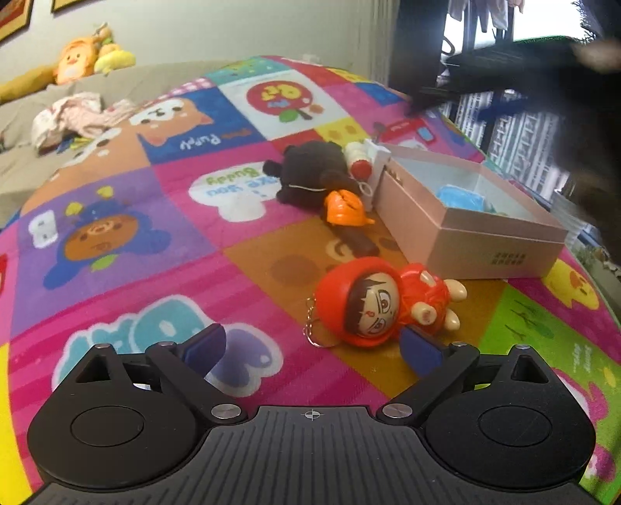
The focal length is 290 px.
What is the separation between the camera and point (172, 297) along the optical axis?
0.18 meters

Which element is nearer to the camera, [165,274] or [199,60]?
[165,274]

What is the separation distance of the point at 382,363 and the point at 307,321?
0.05 m

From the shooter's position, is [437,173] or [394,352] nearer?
[394,352]

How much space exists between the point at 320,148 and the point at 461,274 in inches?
7.41

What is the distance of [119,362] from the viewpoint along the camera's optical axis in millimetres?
75

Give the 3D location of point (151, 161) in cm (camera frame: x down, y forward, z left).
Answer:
(-12.1, 32.7, 20.7)

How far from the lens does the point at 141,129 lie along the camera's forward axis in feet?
1.17

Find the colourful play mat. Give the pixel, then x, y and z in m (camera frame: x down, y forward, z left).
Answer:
(163, 272), at (0.014, 0.198, 0.110)

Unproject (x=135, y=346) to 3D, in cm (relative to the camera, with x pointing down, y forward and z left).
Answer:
(5.5, 14.3, 10.3)

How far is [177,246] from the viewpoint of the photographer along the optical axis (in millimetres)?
226

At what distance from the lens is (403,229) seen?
257 millimetres

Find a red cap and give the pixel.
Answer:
(359,161)

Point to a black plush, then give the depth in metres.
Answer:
(314, 173), 0.278 metres

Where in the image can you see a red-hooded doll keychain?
(382, 301)

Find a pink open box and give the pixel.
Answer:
[466,210]

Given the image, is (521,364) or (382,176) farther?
(382,176)

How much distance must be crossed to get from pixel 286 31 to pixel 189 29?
1.545ft

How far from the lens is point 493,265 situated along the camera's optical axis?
0.23 metres

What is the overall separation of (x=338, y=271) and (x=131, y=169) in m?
0.30

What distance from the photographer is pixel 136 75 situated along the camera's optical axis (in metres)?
0.94

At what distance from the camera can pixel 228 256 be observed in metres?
0.22
